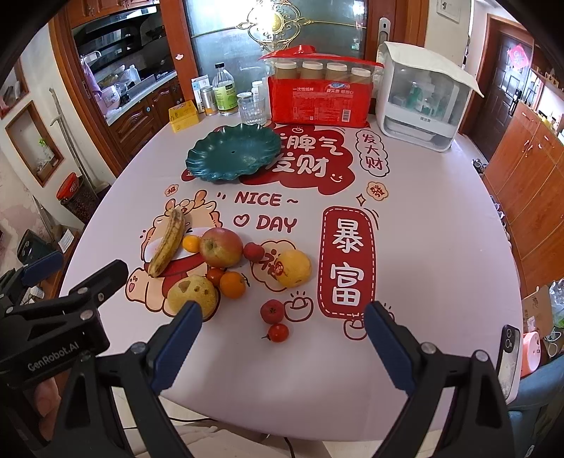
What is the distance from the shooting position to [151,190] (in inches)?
18.49

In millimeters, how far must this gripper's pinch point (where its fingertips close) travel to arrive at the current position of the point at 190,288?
195

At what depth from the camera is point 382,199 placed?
1.347 ft

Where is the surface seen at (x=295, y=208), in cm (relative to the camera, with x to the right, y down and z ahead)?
(2.4, -6.4, 40.7)

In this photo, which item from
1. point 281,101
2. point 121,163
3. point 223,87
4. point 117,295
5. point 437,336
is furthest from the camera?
point 121,163

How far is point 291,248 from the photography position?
0.363m

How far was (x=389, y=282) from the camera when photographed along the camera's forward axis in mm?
320

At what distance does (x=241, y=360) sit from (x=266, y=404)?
0.077 m

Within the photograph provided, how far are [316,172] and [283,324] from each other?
12.93 inches

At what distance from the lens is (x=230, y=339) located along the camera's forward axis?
290mm

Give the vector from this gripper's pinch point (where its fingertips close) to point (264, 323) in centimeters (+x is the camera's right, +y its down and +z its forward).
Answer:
(-2.9, 8.2, 17.2)

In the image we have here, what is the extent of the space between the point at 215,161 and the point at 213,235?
266mm

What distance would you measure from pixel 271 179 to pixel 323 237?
178 millimetres

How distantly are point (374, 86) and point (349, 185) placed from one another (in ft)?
1.233

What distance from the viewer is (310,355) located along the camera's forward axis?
0.897ft

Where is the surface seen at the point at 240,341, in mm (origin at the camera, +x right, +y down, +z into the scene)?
(-62, 145, 288)

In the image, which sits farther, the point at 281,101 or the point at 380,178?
the point at 281,101

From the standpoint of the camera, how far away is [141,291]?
0.330 metres

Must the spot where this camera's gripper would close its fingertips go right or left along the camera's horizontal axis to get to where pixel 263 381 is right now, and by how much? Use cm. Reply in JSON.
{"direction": "left", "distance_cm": 2.8}

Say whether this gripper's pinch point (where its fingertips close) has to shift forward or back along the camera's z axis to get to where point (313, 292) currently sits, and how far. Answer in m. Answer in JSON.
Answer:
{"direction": "forward", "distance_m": 0.193}

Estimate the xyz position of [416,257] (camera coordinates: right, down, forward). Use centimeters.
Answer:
(24.4, 2.6, 34.0)

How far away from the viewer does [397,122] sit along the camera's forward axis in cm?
48.5

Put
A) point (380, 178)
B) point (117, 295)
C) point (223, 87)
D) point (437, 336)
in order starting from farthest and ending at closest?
point (223, 87) > point (380, 178) > point (117, 295) > point (437, 336)

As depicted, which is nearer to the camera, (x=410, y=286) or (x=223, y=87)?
(x=410, y=286)

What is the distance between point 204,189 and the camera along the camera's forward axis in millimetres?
451

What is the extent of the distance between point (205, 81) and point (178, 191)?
50.7cm
